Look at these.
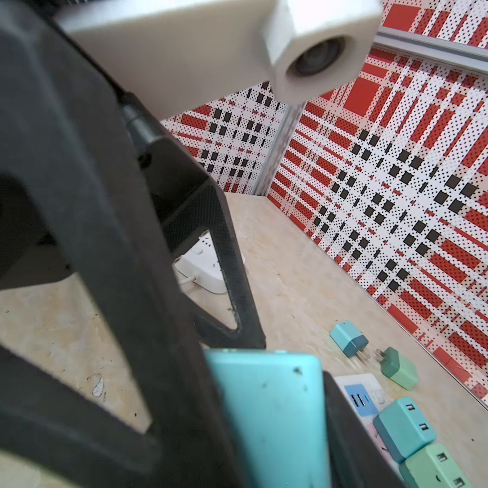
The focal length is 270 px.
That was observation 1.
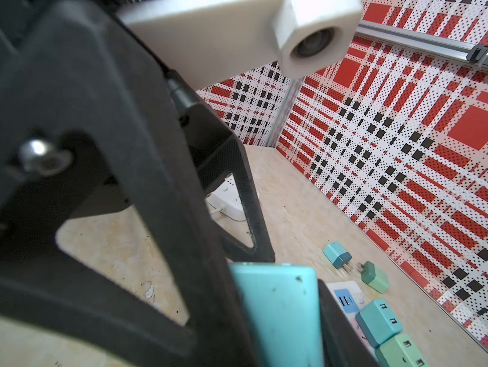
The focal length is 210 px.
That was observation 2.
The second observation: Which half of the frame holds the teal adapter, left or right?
Right
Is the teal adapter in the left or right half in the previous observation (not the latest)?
Right
